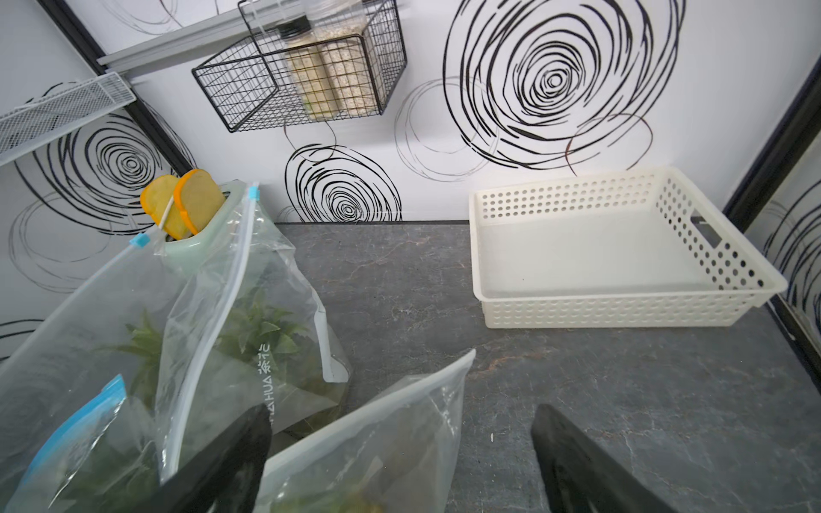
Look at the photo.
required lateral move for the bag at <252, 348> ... left
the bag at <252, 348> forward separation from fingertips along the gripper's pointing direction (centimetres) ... 14.7
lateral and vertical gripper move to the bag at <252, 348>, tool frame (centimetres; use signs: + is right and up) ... -14.7, -11.1
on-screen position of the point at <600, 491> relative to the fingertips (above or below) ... below
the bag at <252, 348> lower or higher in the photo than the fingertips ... higher
